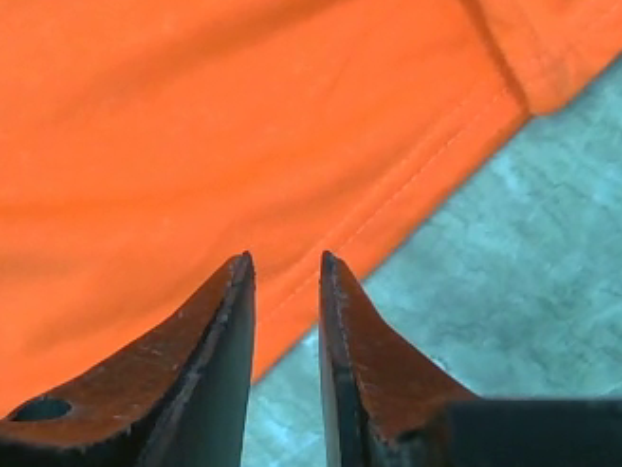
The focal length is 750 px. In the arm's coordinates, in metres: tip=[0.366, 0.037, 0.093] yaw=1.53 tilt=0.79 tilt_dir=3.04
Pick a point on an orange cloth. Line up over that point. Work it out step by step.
Orange cloth: pixel (71, 18)
Spot straight below the gripper: (278, 221)
Offset right in the image ~ -0.062 m
Offset up in the image ~ 0.061 m
Image right, in the arm's axes = (cos(yaw), sin(yaw)) = (cos(1.53), sin(1.53)) = (0.041, 0.999)
Image up, in the arm's axes = (-sin(yaw), cos(yaw)) = (-0.999, 0.041)
Move = offset right * image right + offset up * image up = -0.062 * (0.041, 0.999) + 0.061 * (-0.999, 0.041) = (-0.063, -0.059) m
New position = tip + move = (0.366, 0.037) + (-0.063, -0.059) = (0.303, -0.022) m
Length of the move = sqrt((-0.063)**2 + (-0.059)**2) = 0.086 m
Lined up before moving (within 0.02 m)? 0.086 >= 0.02, so no
